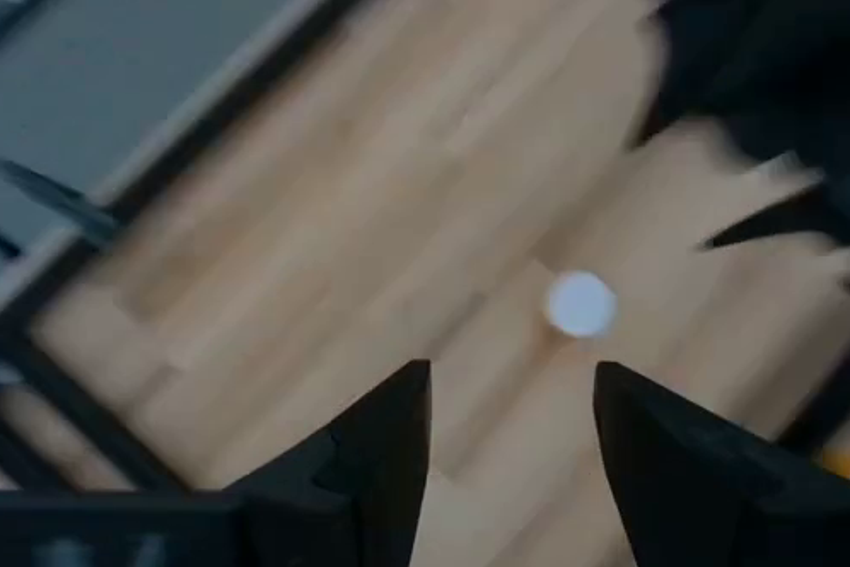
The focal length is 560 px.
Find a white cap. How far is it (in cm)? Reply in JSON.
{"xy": [579, 298], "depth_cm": 38.4}
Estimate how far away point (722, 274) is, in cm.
46.2
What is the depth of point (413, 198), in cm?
45.2
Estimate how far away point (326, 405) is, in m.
0.43
